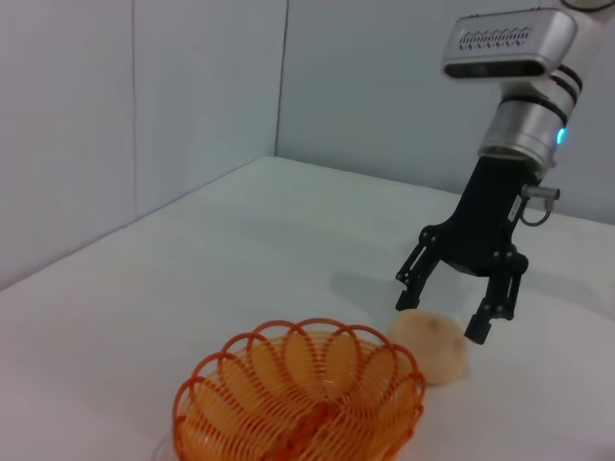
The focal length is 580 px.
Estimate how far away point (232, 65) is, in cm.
78.1
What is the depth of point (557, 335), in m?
0.552
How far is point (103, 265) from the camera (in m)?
0.568
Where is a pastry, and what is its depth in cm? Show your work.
Pixel: (430, 351)
Edge pixels: (406, 310), (462, 377)
Apparent size = √((462 - 406)² + (377 - 310)²) = 87 px
Physical size ≈ 6.8 cm
Depth = focal length · physical size / apparent size = 580 · 6.8 / 87 = 45.3 cm
